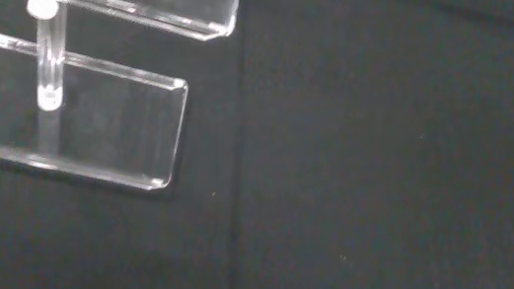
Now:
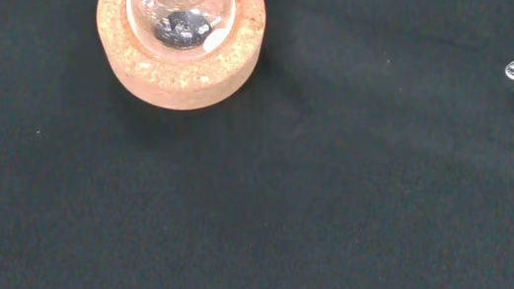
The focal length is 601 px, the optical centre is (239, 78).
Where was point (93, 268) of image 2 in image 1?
out of view
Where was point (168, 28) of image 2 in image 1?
out of view
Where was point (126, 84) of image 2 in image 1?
out of view
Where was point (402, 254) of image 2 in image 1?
out of view
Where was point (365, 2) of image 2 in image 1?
out of view
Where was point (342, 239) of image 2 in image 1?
out of view
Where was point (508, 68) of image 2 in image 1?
out of view
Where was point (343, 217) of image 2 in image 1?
out of view
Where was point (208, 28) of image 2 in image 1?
out of view
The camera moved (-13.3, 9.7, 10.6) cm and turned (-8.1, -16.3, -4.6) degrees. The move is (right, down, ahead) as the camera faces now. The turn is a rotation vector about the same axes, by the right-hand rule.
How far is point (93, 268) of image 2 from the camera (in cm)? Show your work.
Same point in image 1: out of view, so can't triangulate
Depth ≈ 26.4 cm
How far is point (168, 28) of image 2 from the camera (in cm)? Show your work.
Same point in image 1: out of view, so can't triangulate
Depth ≈ 27.1 cm
